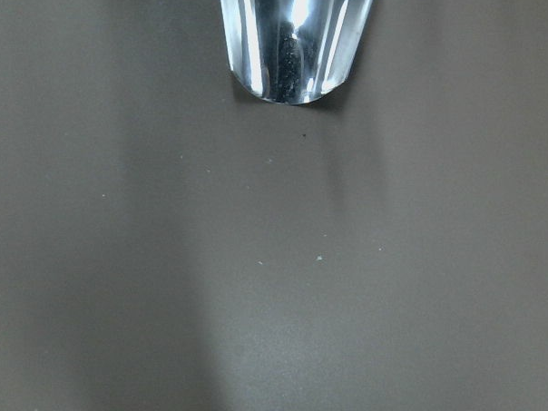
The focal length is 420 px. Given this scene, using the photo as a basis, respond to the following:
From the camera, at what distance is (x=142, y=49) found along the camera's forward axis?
259 mm

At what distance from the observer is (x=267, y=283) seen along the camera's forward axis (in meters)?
0.272

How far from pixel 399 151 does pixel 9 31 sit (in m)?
0.254

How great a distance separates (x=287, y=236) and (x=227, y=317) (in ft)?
0.215

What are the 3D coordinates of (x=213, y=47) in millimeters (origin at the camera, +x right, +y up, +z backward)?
(-38, 98, -261)

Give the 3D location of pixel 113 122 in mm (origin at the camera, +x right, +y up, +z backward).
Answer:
(-100, 52, -261)

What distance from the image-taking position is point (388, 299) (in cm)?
27.7

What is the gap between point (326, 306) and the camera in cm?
27.5

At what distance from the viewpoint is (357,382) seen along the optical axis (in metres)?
0.279

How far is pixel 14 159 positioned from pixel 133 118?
7.8 centimetres

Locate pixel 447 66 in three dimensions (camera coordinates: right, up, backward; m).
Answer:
(0.111, 0.089, -0.268)

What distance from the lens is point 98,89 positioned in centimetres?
25.9

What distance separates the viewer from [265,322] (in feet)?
0.899

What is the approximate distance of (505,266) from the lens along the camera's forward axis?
0.915 ft

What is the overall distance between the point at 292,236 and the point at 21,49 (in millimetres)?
204

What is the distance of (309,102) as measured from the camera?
0.872 feet

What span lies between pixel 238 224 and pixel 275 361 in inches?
3.69

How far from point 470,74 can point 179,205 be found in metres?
0.204
